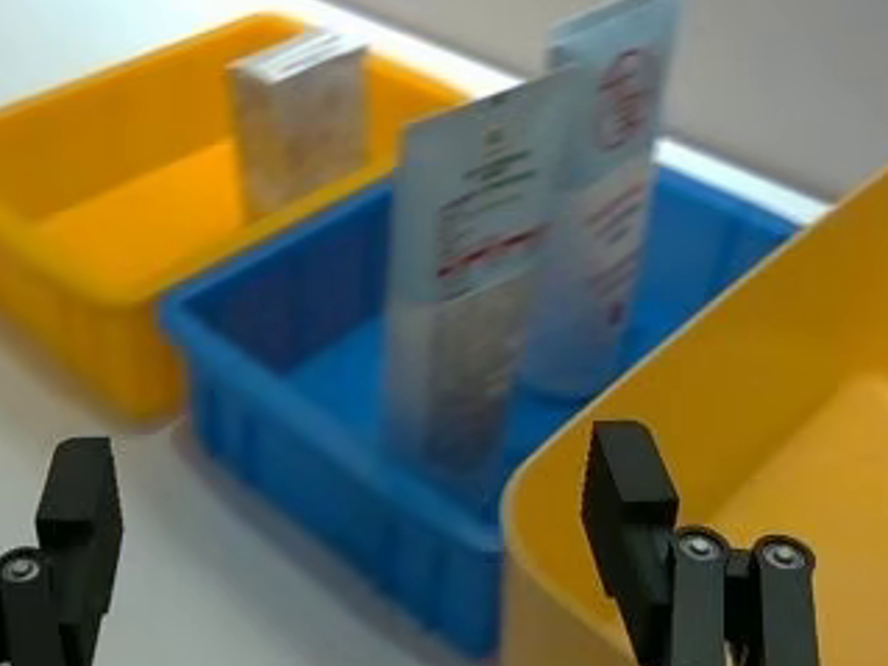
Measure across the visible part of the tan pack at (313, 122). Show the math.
Real span: about 6.9 cm
Edge pixels: (232, 122), (368, 122)
Apparent span = 368 - 232 = 136 px
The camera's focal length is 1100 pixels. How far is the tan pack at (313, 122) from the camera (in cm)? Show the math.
Depth = focal length * real span / apparent span = 1100 * 6.9 / 136 = 55.8 cm
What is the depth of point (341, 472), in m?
0.391
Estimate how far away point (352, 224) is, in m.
0.491
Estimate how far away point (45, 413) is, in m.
0.505
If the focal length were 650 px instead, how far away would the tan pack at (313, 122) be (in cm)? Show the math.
Depth = focal length * real span / apparent span = 650 * 6.9 / 136 = 33.0 cm
